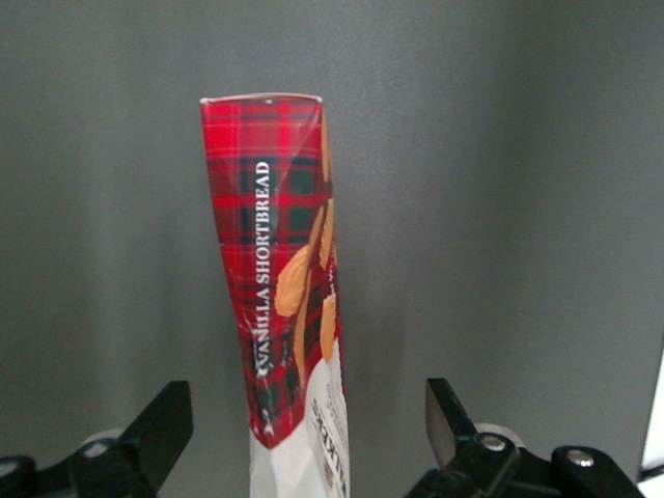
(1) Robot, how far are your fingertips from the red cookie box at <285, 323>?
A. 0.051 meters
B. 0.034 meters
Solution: B
